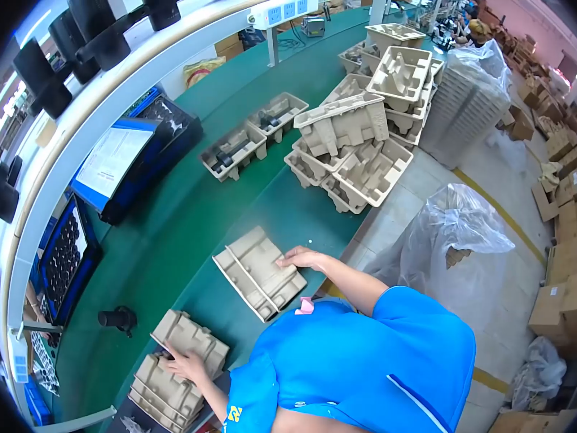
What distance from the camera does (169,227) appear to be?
2.554 ft

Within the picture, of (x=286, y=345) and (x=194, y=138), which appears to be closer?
(x=286, y=345)

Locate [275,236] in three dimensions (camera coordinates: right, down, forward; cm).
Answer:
(-4.4, 6.8, 76.1)

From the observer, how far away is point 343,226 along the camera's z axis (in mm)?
709

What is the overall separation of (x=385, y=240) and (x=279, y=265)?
1081 mm

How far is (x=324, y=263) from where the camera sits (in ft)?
1.676

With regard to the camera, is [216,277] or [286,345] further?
[216,277]

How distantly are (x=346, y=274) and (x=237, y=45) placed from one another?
2452 millimetres

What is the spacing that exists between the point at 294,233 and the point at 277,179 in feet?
0.689

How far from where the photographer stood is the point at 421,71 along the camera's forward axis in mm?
418

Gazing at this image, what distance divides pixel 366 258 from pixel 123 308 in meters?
1.368

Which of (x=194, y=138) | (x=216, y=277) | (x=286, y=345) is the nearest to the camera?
(x=286, y=345)

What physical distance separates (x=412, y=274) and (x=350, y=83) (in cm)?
78.7

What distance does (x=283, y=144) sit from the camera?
2.790ft

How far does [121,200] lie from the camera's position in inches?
27.14

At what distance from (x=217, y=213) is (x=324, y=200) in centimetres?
40.1

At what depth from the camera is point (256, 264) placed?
1.892ft

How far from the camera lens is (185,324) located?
1.768 ft

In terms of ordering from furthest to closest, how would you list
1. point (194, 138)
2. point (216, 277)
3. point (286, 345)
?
point (194, 138) → point (216, 277) → point (286, 345)

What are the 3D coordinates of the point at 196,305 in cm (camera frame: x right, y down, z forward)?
(-30.5, 28.9, 64.4)

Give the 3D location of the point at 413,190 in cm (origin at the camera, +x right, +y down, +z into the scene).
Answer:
(99.4, -21.4, 156.0)

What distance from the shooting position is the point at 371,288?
0.404m
